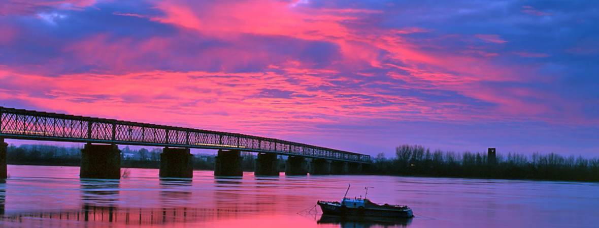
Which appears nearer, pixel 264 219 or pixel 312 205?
pixel 264 219

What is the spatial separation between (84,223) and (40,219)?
2.84m

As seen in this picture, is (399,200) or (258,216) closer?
(258,216)

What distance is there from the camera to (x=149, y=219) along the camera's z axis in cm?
4412

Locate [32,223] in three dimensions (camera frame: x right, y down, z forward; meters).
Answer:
(-14.03, 5.73, 38.84)

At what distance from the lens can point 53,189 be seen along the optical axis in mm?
72938

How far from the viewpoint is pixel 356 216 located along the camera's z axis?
52.2 meters

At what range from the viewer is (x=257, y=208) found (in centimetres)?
5556

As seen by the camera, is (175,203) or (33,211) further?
(175,203)

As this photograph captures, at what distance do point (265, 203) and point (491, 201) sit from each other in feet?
90.8

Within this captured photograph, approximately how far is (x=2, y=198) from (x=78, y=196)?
7.48m

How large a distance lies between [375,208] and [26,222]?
940 inches

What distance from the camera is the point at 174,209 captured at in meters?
51.6

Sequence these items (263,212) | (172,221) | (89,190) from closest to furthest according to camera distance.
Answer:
(172,221), (263,212), (89,190)

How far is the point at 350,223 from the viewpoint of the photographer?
48.2 m

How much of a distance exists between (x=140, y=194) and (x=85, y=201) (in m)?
14.6

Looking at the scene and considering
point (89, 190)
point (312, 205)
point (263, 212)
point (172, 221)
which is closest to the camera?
point (172, 221)

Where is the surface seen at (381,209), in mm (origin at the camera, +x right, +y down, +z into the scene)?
(5800, 6769, 52250)

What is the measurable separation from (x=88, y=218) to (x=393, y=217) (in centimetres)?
2084

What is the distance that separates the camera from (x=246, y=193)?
257ft

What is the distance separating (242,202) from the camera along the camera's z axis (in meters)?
62.5

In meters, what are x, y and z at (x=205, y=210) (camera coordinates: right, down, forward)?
(-6.56, 6.74, 51.47)

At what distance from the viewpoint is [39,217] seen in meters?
41.8
